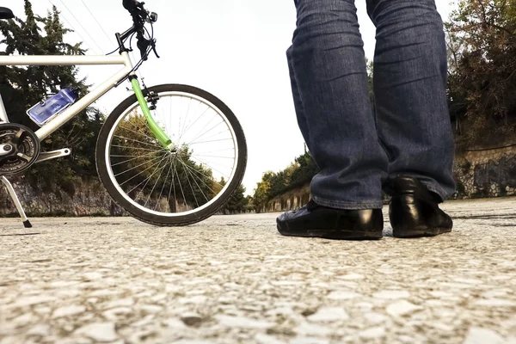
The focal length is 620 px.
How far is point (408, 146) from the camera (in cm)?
181.4
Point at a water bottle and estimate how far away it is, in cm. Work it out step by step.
Pixel: (52, 107)
Edges: (31, 119), (75, 92)
Span in pixels = √((75 − 31)² + (119 − 92)²) = 52 px
Actual span ≈ 21.4 cm
Distance = focal length × actual span / span in pixels = 620 × 21.4 / 52 = 255.2 cm
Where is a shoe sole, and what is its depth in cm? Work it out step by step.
Pixel: (334, 234)
Edges: (278, 230), (383, 236)
Span in pixels = √((383 − 278)² + (236 − 230)²) = 105 px
Actual span ≈ 29.4 cm
Distance = focal length × actual span / span in pixels = 620 × 29.4 / 105 = 173.6 cm
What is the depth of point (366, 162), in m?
1.731
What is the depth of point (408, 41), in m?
1.802
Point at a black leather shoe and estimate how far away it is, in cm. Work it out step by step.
Pixel: (332, 223)
Edges: (276, 221), (383, 224)
Span in pixels = √((383 − 276)² + (224 − 221)²) = 107 px
Actual span ≈ 30.0 cm
Distance = focal length × actual span / span in pixels = 620 × 30.0 / 107 = 173.8 cm
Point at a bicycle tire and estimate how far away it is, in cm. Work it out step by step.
Pixel: (168, 218)
Edges: (97, 165), (247, 155)
Span in pixels = √((247 − 97)² + (165 − 155)²) = 150 px
Actual span ≈ 60.5 cm
Distance = focal length × actual span / span in pixels = 620 × 60.5 / 150 = 250.1 cm
